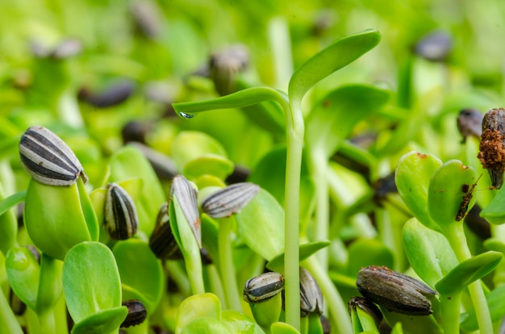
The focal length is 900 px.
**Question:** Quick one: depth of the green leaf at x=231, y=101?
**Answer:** 13.9 centimeters or so.

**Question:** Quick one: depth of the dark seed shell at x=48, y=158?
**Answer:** 14.3 centimeters or so.

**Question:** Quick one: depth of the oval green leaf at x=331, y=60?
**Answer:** 13.9 centimeters or so.

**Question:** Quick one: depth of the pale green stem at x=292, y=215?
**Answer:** 14.1 centimeters or so.

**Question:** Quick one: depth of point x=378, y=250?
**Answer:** 16.7 centimeters or so.

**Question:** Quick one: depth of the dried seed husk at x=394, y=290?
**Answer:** 13.9 centimeters or so.

